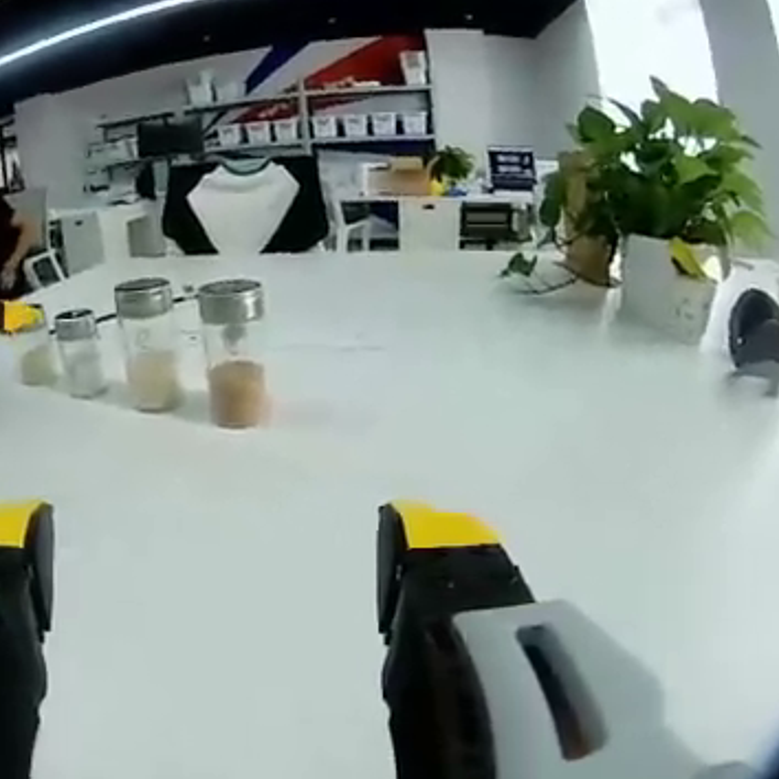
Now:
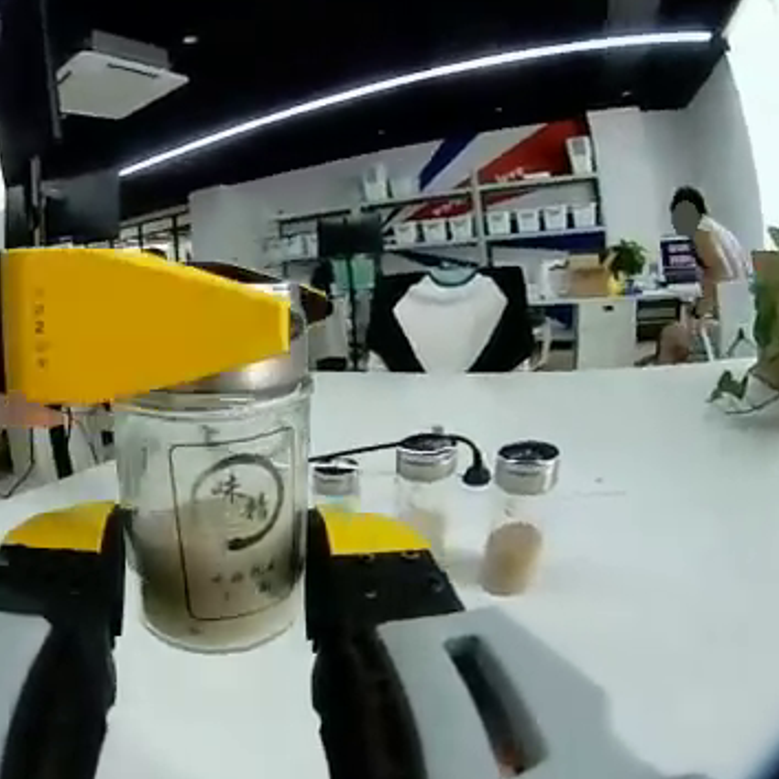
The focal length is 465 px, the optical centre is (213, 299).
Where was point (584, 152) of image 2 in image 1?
[418, 65]
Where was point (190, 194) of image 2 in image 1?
[15, 105]
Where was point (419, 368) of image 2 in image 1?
[212, 250]
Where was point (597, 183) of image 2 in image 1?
[430, 95]
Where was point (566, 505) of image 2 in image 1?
[315, 355]
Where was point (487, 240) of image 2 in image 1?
[312, 143]
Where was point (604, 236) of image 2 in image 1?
[433, 143]
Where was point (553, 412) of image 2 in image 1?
[331, 285]
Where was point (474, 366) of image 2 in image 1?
[266, 247]
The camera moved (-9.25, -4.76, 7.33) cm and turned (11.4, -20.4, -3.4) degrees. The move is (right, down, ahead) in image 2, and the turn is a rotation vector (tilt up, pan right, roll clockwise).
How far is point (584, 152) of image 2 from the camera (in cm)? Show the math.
In image 1: (418, 65)
Lens distortion: too large to triangulate
Estimated depth ≈ 338.4 cm
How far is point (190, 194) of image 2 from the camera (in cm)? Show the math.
In image 1: (15, 105)
Lens distortion: too large to triangulate
Estimated depth ≈ 625.0 cm
